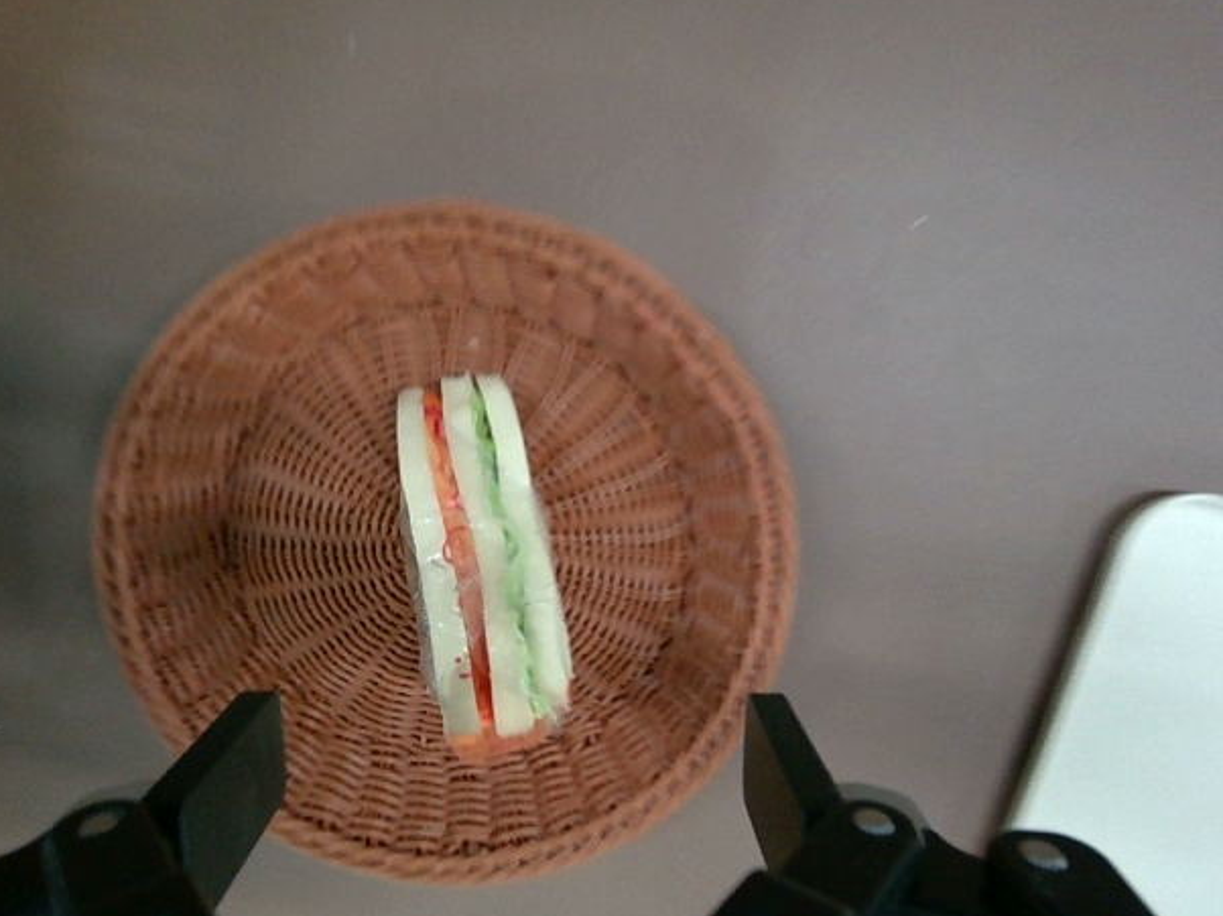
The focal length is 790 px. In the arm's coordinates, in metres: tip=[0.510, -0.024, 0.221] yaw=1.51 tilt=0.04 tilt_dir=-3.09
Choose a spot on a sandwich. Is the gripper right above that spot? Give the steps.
Sandwich: pixel (482, 561)
Spot straight below the gripper: (546, 548)
Gap right in the picture ~ -0.023 m
Gap up in the picture ~ -0.002 m
Picture right, in the arm's axes = (cos(yaw), sin(yaw)) = (cos(1.51), sin(1.51)) = (0.061, 0.998)
Picture up, in the arm's axes = (-sin(yaw), cos(yaw)) = (-0.998, 0.061)
Move = gap right * picture right + gap up * picture up = -0.023 * (0.061, 0.998) + (-0.002) * (-0.998, 0.061) = (0.001, -0.023) m
New position = tip + move = (0.510, -0.024) + (0.001, -0.023) = (0.511, -0.047) m
Length of the move = sqrt(0.001**2 + (-0.023)**2) = 0.023 m
Lined up (within 0.02 m)? 0.023 >= 0.02, so no
